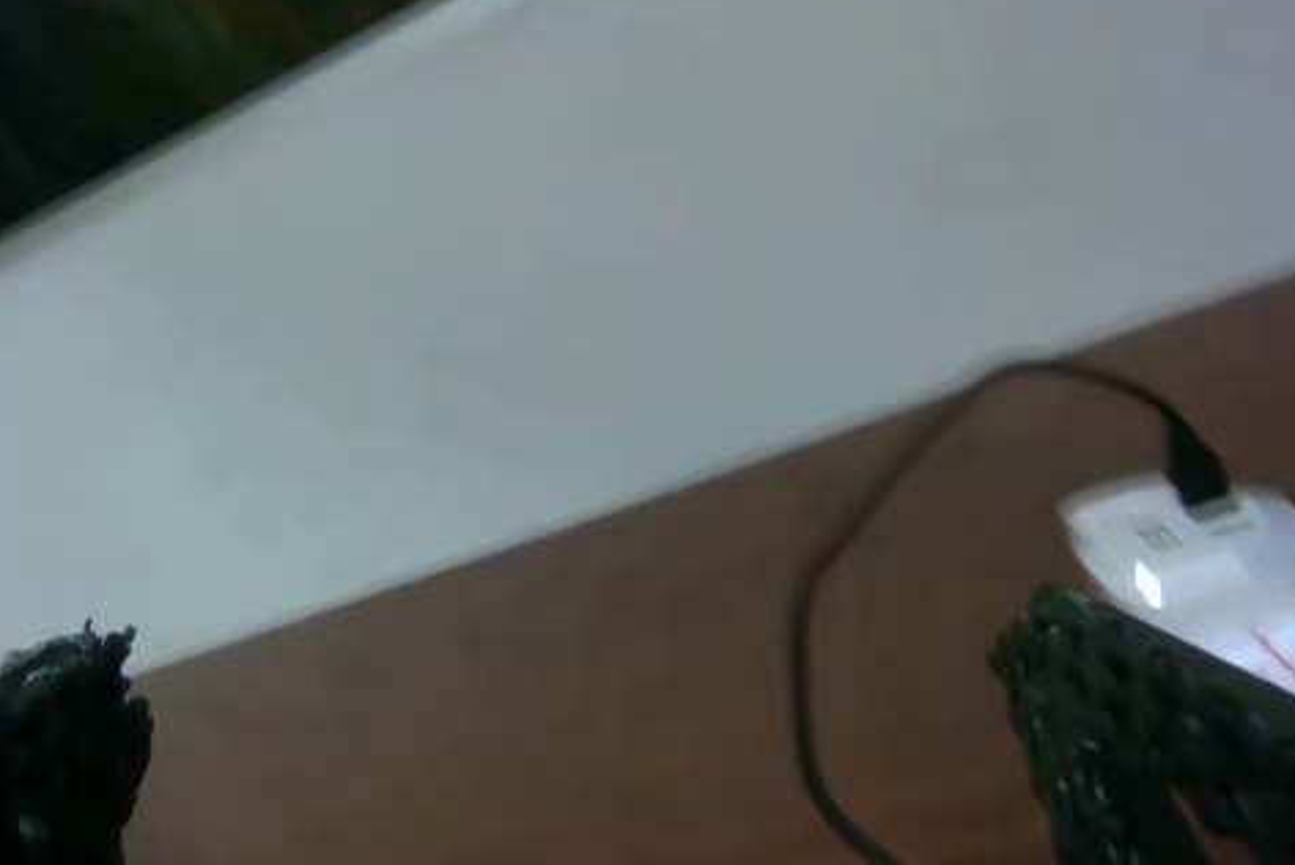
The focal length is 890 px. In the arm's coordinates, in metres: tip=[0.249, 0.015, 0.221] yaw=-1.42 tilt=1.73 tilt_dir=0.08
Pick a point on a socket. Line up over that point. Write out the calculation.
Socket: pixel (1244, 594)
Where the gripper would land: below the picture
Gap right in the picture ~ 0.179 m
Gap up in the picture ~ 0.189 m
Picture right, in the arm's axes = (cos(yaw), sin(yaw)) = (cos(-1.42), sin(-1.42)) = (0.150, -0.989)
Picture up, in the arm's axes = (-sin(yaw), cos(yaw)) = (0.989, 0.150)
Move = gap right * picture right + gap up * picture up = 0.179 * (0.150, -0.989) + 0.189 * (0.989, 0.150) = (0.214, -0.149) m
New position = tip + move = (0.249, 0.015) + (0.214, -0.149) = (0.463, -0.134) m
Distance to move = sqrt(0.214**2 + (-0.149)**2) = 0.261 m
Lined up to begin with (within 0.02 m)? 0.261 >= 0.02, so no
